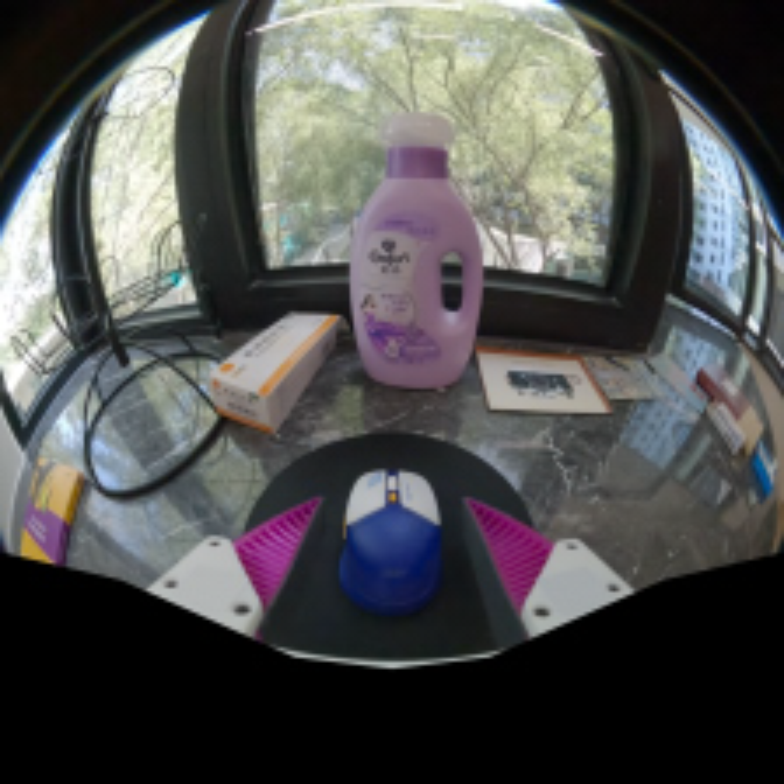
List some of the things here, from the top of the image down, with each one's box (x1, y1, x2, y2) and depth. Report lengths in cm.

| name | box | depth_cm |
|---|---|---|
| purple detergent bottle | [350, 112, 483, 388] | 28.8 |
| white and orange box | [210, 312, 340, 434] | 26.1 |
| white picture card | [476, 346, 612, 413] | 33.8 |
| black mouse pad | [245, 434, 528, 662] | 15.2 |
| blue and white computer mouse | [340, 469, 441, 616] | 14.6 |

